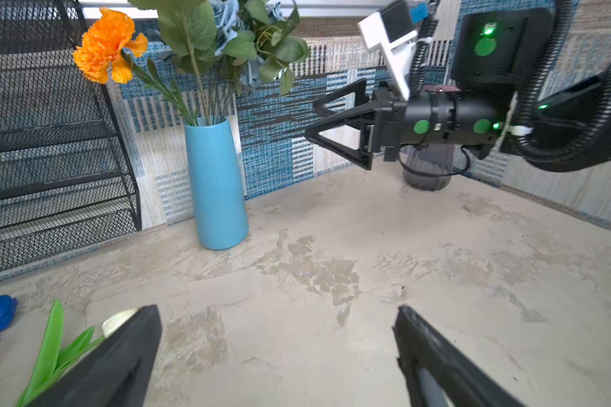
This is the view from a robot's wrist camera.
Which direction should the blue vase be pushed, toward the camera or away from the camera, so it ends up the same distance from the lens as the orange bloom? Toward the camera
Judging sizes from this photo as if everything were the same distance away, would you overestimate or underestimate the size of the orange bloom relative to the blue vase? Overestimate
Using screen coordinates where y increases downward, is the dy needed to move a cursor from the orange bloom to the blue vase negative or positive? Positive
Which way, right or left, should a helper shove the blue vase, as seen by the camera, so the gap between it and the gripper shrinks? Right
If you slide a sheet of paper up over the printed photo from its bottom edge, which of the blue vase or the orange bloom gets hidden first? The blue vase
After rotating the image 360 degrees, does the blue vase appear to the left of the orange bloom? No
